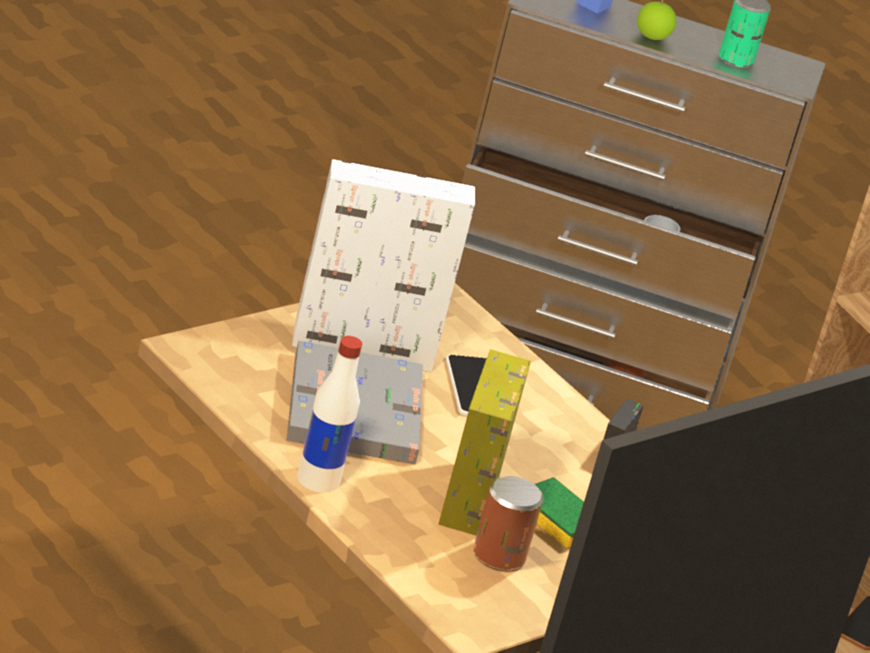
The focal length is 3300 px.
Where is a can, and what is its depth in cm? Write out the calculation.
Location: (507, 522)
Edges: (495, 568), (520, 478)
Size in the image = √((520 − 495)² + (568 − 478)²) = 93 px
Real size ≈ 12.6 cm
Depth = focal length × real size ÷ size in the image = 3300 × 12.6 ÷ 93 = 447.1 cm
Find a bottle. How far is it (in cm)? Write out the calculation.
Location: (332, 422)
Edges: (312, 408), (355, 419)
Size in the image = √((355 − 312)² + (419 − 408)²) = 44 px
Real size ≈ 6.0 cm
Depth = focal length × real size ÷ size in the image = 3300 × 6.0 ÷ 44 = 450.0 cm
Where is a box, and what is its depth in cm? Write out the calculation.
Location: (484, 440)
Edges: (460, 530), (508, 355)
Size in the image = √((508 − 460)² + (530 − 355)²) = 181 px
Real size ≈ 24.8 cm
Depth = focal length × real size ÷ size in the image = 3300 × 24.8 ÷ 181 = 452.2 cm
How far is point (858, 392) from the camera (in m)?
4.222
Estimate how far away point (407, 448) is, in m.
4.614
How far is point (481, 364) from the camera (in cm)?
486.5
